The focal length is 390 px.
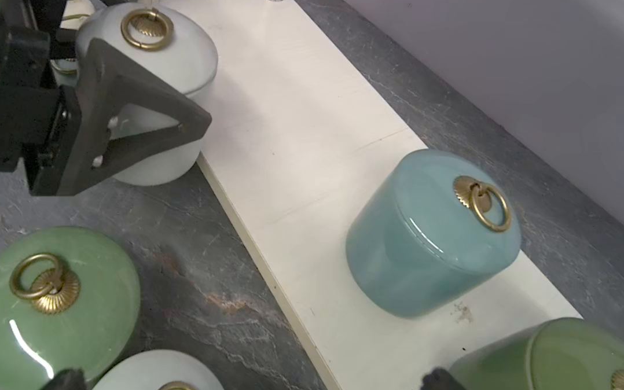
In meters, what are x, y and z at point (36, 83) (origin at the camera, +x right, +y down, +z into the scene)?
(-0.104, -0.039, 0.130)

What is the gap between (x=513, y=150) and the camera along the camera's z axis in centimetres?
54.6

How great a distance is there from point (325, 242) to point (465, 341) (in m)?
0.108

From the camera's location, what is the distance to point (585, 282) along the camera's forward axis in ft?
1.507

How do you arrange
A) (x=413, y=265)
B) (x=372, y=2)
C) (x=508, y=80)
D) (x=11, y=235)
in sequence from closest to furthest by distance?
1. (x=413, y=265)
2. (x=11, y=235)
3. (x=508, y=80)
4. (x=372, y=2)

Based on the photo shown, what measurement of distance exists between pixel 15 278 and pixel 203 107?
0.402ft

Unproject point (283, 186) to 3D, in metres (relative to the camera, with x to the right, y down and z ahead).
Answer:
(-0.023, -0.007, 0.295)

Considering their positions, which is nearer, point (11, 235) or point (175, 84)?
point (175, 84)

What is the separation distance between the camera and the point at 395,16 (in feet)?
1.925

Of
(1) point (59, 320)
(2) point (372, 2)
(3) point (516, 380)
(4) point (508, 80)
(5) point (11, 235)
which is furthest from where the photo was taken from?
(2) point (372, 2)

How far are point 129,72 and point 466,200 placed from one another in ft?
0.586

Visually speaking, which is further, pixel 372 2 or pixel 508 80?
pixel 372 2

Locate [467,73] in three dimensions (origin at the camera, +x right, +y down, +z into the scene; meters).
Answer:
(0.206, -0.156, 0.566)

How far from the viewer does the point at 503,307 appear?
0.310 m

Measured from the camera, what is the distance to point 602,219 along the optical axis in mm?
531

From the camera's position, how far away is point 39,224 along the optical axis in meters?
0.271

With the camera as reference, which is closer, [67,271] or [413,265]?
[67,271]

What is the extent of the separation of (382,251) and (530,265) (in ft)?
0.539

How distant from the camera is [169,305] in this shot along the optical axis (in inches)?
11.02

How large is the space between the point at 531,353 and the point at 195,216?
241 millimetres

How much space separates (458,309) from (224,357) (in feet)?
0.548

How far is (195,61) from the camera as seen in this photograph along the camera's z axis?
19.0 centimetres

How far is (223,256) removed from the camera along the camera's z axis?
317 millimetres
